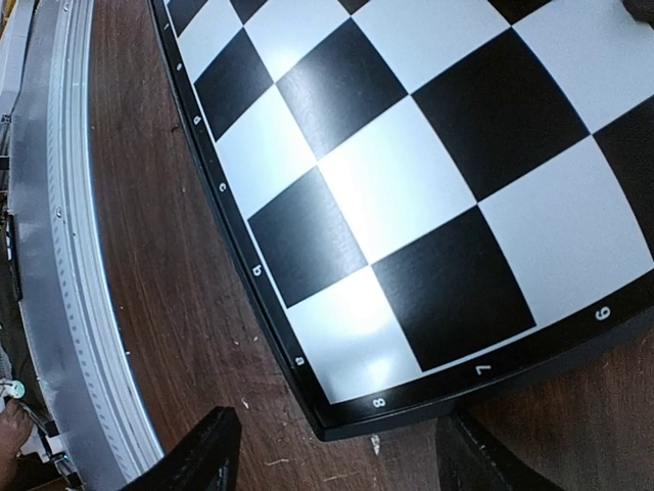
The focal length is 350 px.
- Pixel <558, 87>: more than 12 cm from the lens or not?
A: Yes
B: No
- B
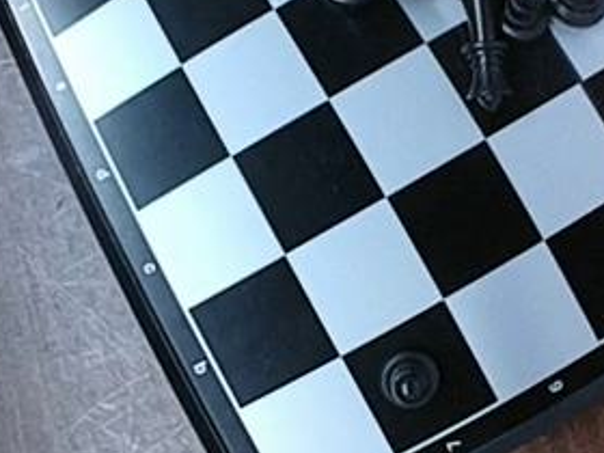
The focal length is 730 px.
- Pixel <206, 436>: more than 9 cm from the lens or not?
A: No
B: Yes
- B
